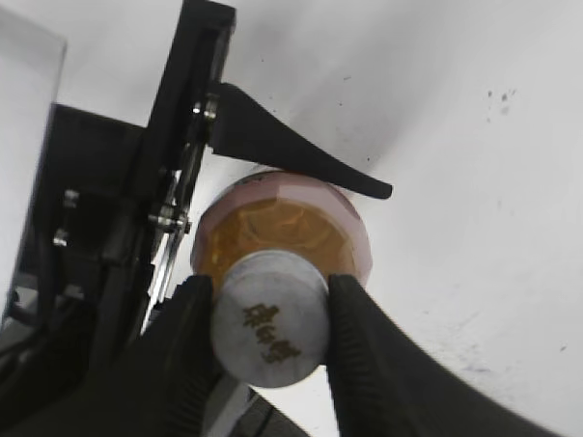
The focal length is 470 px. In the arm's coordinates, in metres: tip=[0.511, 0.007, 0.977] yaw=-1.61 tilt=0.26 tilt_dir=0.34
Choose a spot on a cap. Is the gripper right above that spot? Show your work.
Cap: at (269, 319)
Where the gripper would land: (271, 313)
Gap right in the image ≈ 0.001 m
Gap up in the image ≈ 0.005 m
Image right, in the arm's axes = (cos(yaw), sin(yaw)) = (cos(-1.61), sin(-1.61)) = (-0.039, -0.999)
Image up, in the arm's axes = (-sin(yaw), cos(yaw)) = (0.999, -0.039)
Move = gap right × image right + gap up × image up = 0.001 × (-0.039, -0.999) + 0.005 × (0.999, -0.039) = (0.005, -0.001) m
Target = tip + move = (0.511, 0.007) + (0.005, -0.001) = (0.516, 0.006) m
Length of the move = √(0.005² + (-0.001)²) = 0.005 m
Lined up (within 0.02 m)? 0.005 < 0.02, so yes
